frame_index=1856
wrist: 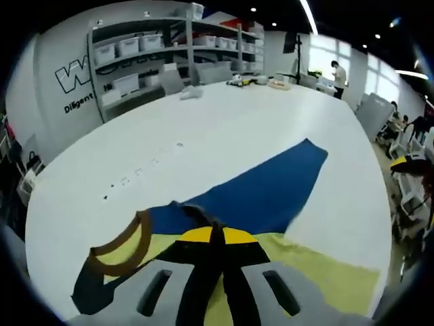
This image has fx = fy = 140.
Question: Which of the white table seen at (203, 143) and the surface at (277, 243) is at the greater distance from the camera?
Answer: white table seen at (203, 143)

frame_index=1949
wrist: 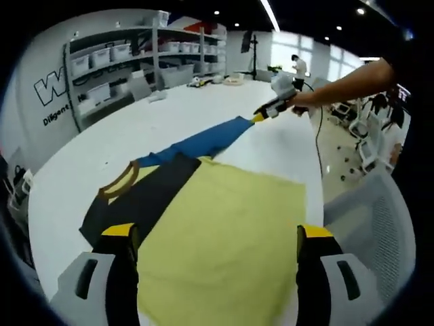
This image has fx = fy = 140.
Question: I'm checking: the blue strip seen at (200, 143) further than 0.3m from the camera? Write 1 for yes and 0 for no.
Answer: 1

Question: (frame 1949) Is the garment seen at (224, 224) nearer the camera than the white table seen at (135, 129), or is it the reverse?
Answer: garment

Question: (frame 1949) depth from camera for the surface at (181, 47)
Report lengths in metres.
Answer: 2.228

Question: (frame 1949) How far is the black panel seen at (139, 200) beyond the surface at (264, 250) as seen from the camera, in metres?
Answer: 0.066

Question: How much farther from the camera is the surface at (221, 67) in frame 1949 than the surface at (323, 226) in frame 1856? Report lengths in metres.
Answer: 3.927

